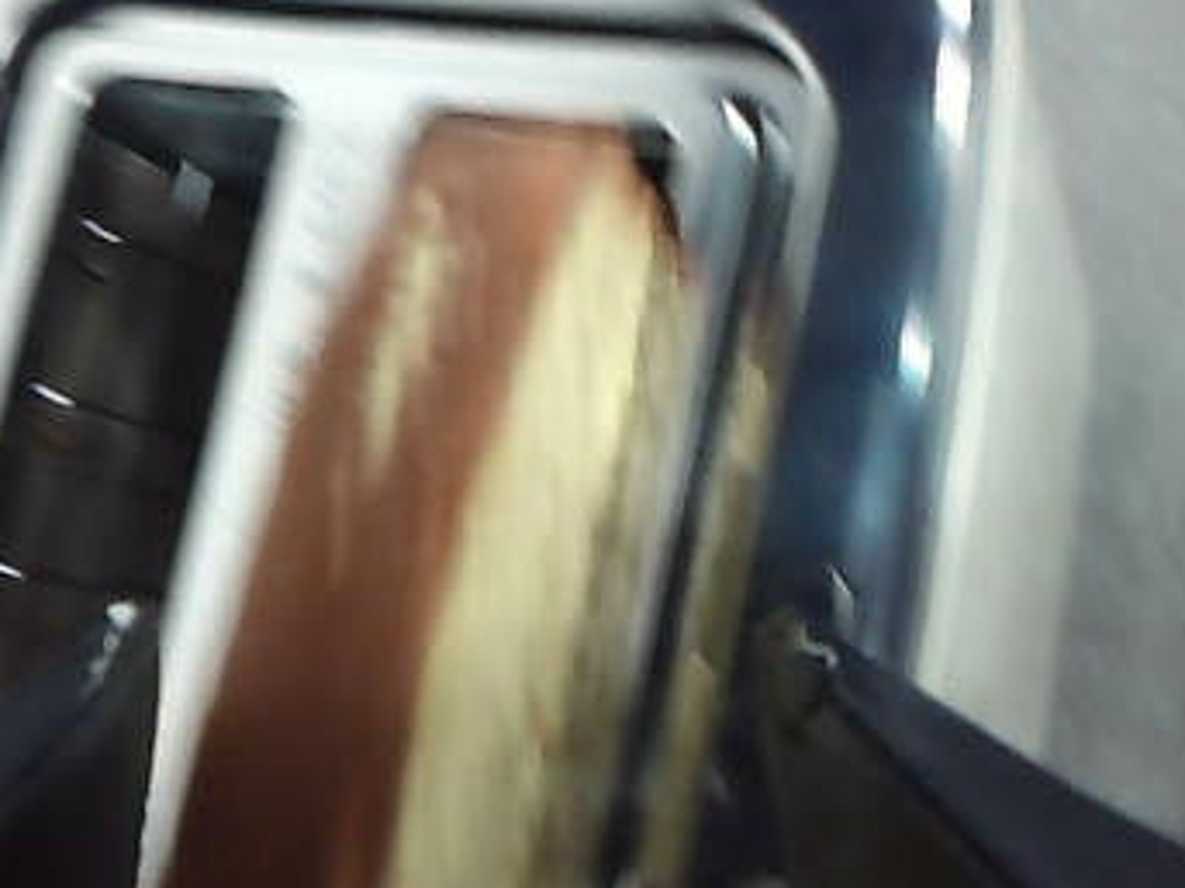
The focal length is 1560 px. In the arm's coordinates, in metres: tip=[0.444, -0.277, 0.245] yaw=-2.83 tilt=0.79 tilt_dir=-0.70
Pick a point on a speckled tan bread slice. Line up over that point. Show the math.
Speckled tan bread slice: at (437, 658)
Spot straight below the gripper: (650, 692)
Error right in the image: about -0.021 m
Error up in the image: about 0.005 m
Image right, in the arm's axes = (cos(yaw), sin(yaw)) = (cos(-2.83), sin(-2.83)) = (-0.952, -0.307)
Image up, in the arm's axes = (-sin(yaw), cos(yaw)) = (0.307, -0.952)
Move = error right * image right + error up * image up = -0.021 * (-0.952, -0.307) + 0.005 * (0.307, -0.952) = (0.022, 0.002) m
Target = tip + move = (0.444, -0.277) + (0.022, 0.002) = (0.466, -0.275) m
Length of the move = sqrt(0.022^2 + 0.002^2) = 0.022 m
Lined up to begin with (within 0.02 m)? 0.022 >= 0.02, so no
